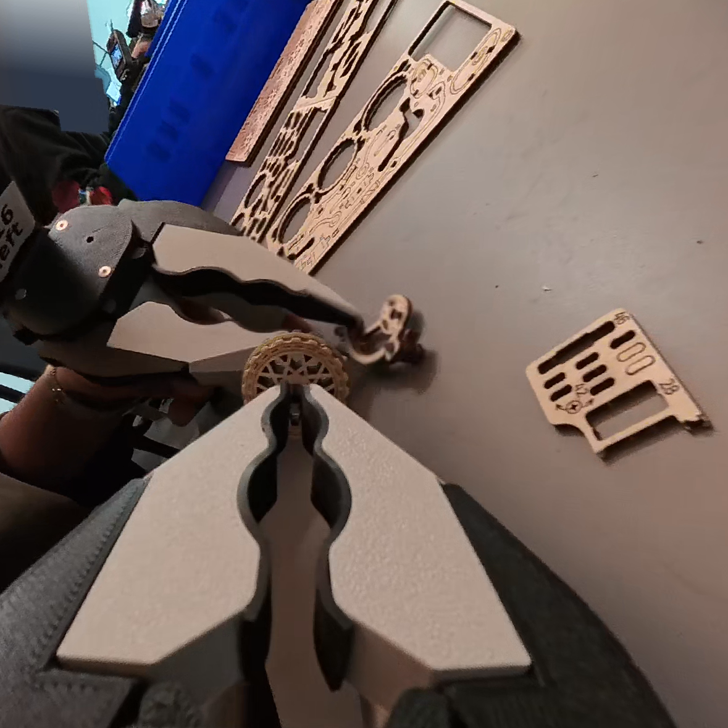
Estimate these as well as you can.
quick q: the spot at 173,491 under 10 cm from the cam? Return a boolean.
true
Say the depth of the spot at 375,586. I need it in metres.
0.071 m
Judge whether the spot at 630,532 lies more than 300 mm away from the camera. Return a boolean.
false
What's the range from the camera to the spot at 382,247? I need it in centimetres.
24.7 cm
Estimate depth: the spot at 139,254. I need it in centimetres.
22.2 cm
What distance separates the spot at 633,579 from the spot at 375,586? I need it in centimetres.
6.9 cm
